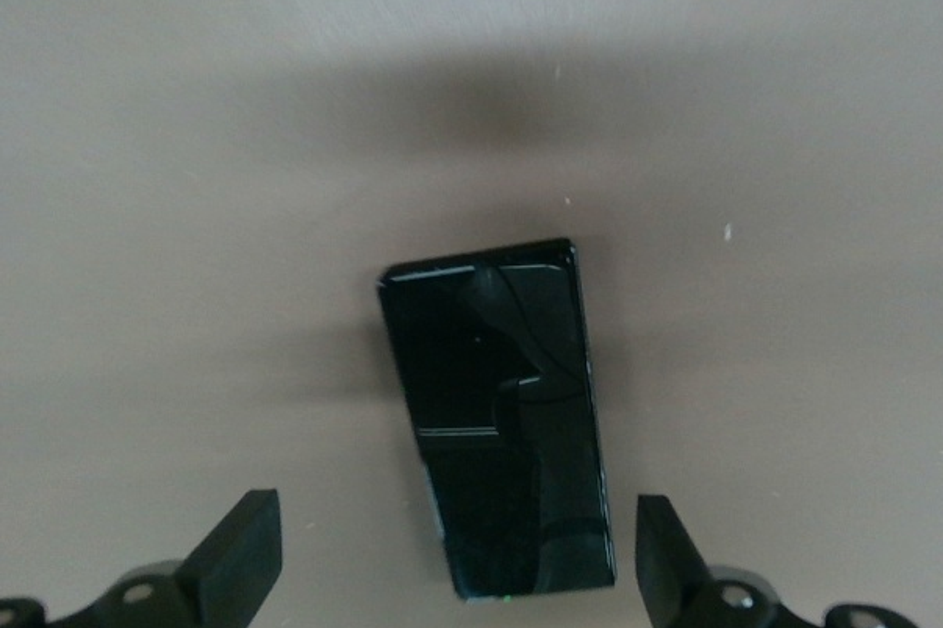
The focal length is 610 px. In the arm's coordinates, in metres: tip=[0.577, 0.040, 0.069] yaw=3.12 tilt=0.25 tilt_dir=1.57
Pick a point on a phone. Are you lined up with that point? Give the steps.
Phone: pixel (496, 414)
Spot straight below the gripper: (471, 392)
Offset right in the image ≈ 0.009 m
Offset up in the image ≈ -0.010 m
Image right, in the arm's axes = (cos(yaw), sin(yaw)) = (cos(3.12), sin(3.12)) = (-1.000, 0.022)
Image up, in the arm's axes = (-sin(yaw), cos(yaw)) = (-0.022, -1.000)
Move = offset right * image right + offset up * image up = 0.009 * (-1.000, 0.022) + (-0.010) * (-0.022, -1.000) = (-0.009, 0.010) m
Target = tip + move = (0.577, 0.040) + (-0.009, 0.010) = (0.568, 0.050) m
Length of the move = sqrt((-0.009)^2 + 0.010^2) = 0.013 m
Lined up (within 0.02 m)? 0.013 < 0.02, so yes
